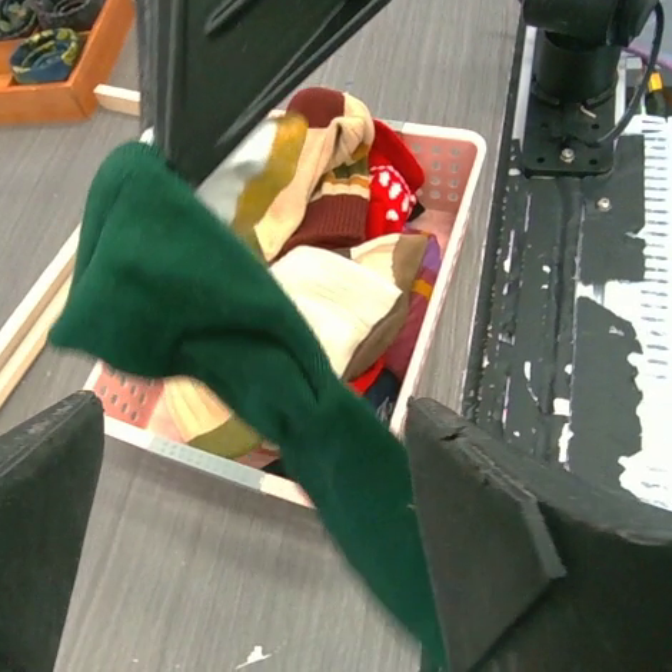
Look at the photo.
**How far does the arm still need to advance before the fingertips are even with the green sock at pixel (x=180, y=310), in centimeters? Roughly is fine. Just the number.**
1

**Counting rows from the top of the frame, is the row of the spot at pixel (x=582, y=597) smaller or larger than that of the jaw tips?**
Larger.

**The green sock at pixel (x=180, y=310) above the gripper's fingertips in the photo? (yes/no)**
Yes.

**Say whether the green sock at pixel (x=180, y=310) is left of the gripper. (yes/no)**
Yes.

